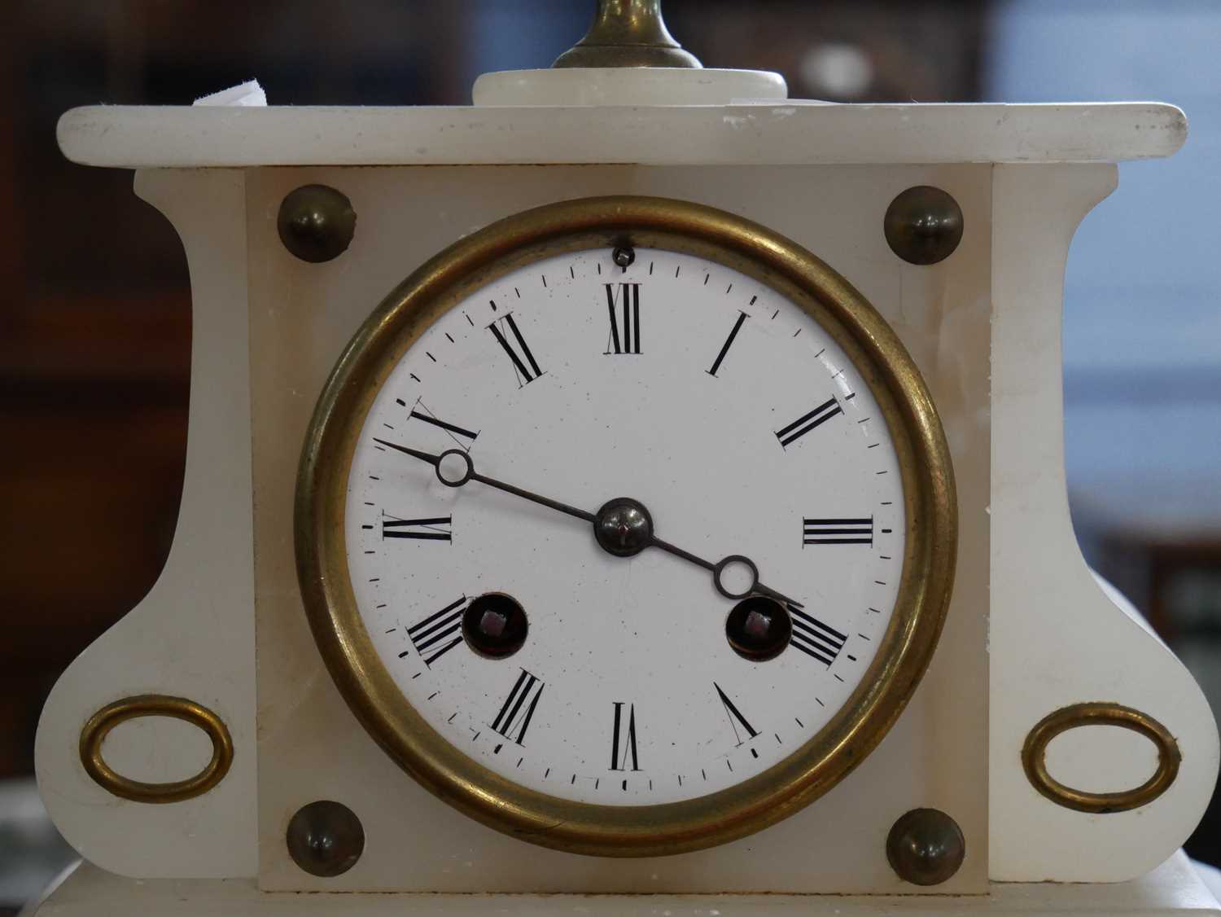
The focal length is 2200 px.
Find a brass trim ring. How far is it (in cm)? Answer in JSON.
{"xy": [1099, 719], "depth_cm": 35.9}
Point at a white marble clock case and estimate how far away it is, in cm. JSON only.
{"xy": [764, 181], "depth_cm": 35.7}
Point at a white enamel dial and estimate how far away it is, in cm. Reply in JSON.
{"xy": [667, 449], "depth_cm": 35.4}
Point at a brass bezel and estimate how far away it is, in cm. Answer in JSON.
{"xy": [783, 280], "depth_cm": 35.2}
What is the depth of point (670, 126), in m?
0.351
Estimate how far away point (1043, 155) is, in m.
0.350
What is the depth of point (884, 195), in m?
0.357
